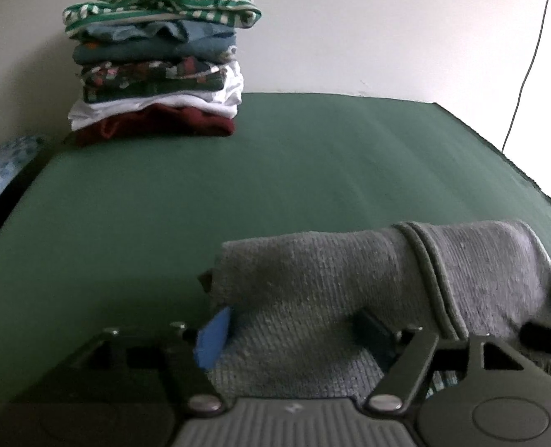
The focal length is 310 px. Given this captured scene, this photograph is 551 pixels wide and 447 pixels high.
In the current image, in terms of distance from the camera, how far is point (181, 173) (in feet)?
1.072

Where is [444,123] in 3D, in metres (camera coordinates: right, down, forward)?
(0.337, -0.207, 0.532)

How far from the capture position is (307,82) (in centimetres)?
57.1

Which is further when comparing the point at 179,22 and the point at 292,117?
the point at 292,117

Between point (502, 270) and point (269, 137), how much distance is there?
327mm

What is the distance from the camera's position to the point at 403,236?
168 millimetres

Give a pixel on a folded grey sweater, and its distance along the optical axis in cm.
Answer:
[329, 290], 13.7 cm

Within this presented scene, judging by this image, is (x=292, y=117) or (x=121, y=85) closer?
(x=121, y=85)

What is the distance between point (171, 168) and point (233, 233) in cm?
13.6

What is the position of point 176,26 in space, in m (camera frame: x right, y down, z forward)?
(-0.126, -0.244, 0.310)

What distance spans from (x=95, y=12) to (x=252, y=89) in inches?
13.52

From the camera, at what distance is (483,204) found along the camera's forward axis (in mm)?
316

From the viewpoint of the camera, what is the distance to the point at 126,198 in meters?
0.290

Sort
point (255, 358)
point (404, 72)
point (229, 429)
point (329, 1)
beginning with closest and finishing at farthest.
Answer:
1. point (229, 429)
2. point (255, 358)
3. point (329, 1)
4. point (404, 72)

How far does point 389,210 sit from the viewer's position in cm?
29.2

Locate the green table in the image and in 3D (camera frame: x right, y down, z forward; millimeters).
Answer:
(287, 162), at (14, -71, 355)

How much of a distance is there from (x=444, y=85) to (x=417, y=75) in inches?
3.33

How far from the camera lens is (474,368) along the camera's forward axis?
63 mm

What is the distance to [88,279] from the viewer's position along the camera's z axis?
0.209m
